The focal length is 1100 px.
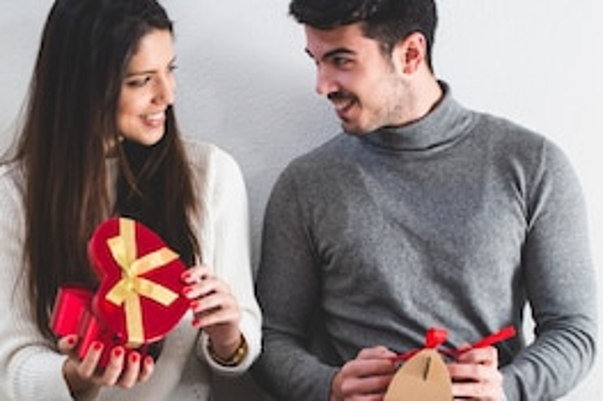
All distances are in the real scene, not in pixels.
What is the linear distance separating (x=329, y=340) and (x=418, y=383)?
35 cm

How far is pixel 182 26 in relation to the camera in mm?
1845

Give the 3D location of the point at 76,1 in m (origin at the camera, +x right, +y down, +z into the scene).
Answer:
(-0.32, -0.28, 1.57)

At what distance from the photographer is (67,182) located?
1.57 meters

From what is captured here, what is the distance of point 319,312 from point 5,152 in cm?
57

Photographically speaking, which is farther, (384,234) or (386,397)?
(384,234)

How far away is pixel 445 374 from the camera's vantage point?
1408mm

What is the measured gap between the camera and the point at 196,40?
1.85 m

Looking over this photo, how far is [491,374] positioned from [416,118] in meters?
0.43

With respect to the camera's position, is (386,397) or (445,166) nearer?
(386,397)

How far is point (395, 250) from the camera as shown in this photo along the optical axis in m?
1.67

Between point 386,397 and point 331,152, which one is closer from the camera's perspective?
point 386,397

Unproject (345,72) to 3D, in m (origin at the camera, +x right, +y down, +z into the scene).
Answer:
(0.06, -0.19, 1.61)

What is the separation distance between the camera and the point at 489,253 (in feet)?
5.42

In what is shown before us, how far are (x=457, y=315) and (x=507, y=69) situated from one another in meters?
0.44

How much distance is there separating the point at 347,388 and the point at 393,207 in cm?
31

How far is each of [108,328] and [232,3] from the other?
0.66 metres

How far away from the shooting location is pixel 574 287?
165 cm

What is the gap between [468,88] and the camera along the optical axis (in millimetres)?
1834

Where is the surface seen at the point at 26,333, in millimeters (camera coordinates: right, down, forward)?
(-389, 188, 1550)

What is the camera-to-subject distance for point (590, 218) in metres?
1.84
